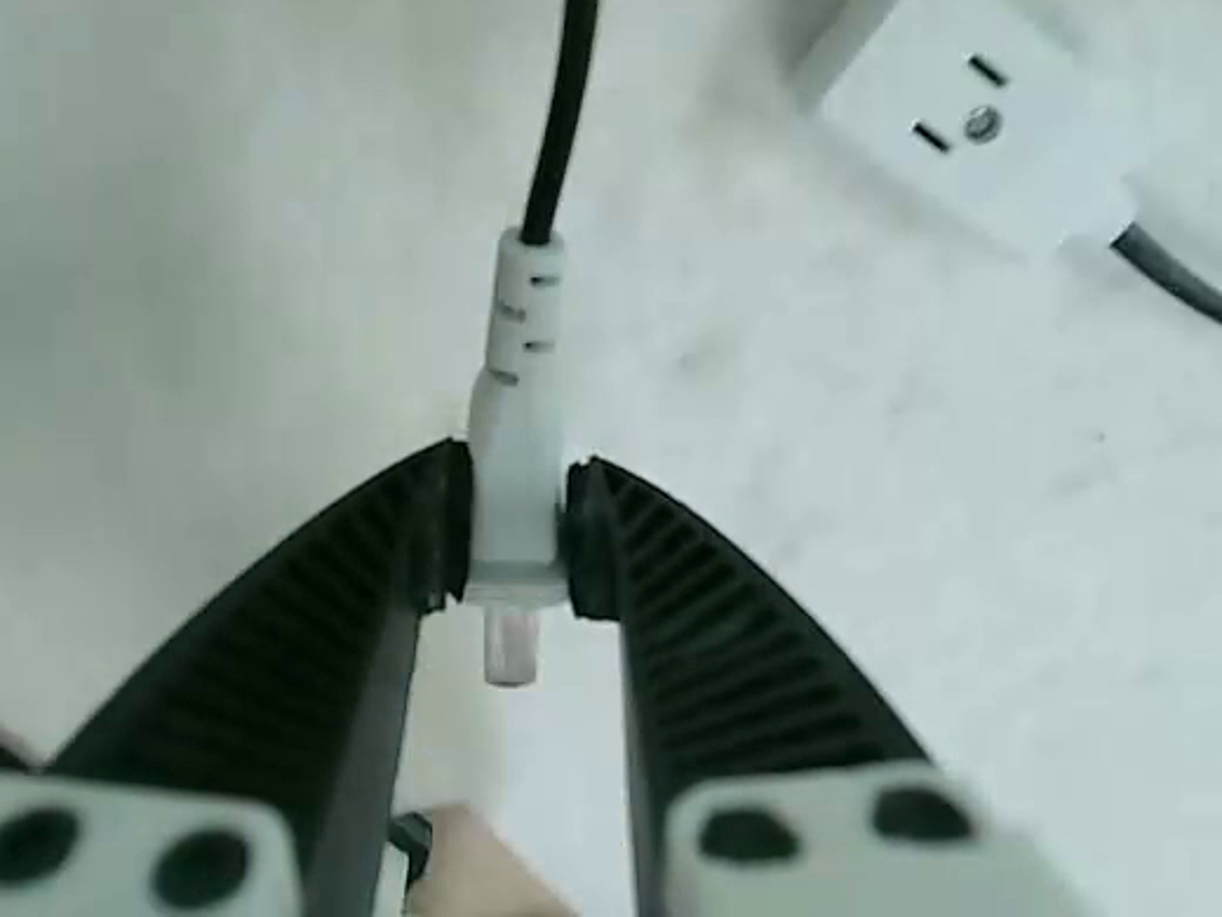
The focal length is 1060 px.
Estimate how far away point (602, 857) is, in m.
0.23
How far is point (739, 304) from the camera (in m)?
0.19
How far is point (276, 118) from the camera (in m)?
0.18
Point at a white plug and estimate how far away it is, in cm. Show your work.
Location: (934, 76)
Endpoints: (844, 8), (1125, 225)
Size in the image = sqrt((1125 - 844)^2 + (225 - 8)^2) = 355 px
Real size: about 5.6 cm
Distance from the camera = focal length * real size / size in the image = 1060 * 5.6 / 355 = 16.7 cm
